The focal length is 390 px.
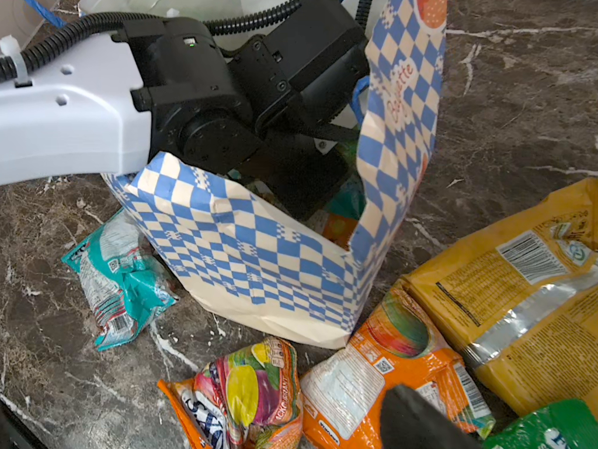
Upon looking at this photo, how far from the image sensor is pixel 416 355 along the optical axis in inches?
14.46

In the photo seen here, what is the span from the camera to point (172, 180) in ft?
0.653

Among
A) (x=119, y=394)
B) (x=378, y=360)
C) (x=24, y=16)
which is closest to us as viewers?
(x=378, y=360)

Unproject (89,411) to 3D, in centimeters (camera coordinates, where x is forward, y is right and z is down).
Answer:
(40.1, -22.7, 19.2)

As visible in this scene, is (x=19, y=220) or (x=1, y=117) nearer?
(x=1, y=117)

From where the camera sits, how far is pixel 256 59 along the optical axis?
0.247 meters

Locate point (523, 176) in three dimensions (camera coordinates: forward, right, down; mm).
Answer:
(472, 216, -49)

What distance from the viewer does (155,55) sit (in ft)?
0.665

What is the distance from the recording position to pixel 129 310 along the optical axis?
0.395 metres

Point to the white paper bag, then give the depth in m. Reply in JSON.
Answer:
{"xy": [245, 251], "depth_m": 0.232}

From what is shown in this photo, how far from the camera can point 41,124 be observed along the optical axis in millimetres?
155

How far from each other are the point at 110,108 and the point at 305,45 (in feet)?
0.407

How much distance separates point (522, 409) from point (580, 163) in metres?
0.235

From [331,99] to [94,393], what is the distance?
1.242 feet

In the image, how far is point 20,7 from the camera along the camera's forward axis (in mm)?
606

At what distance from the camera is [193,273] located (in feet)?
0.964

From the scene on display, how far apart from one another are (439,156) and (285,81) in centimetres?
28.8

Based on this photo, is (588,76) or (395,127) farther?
(588,76)
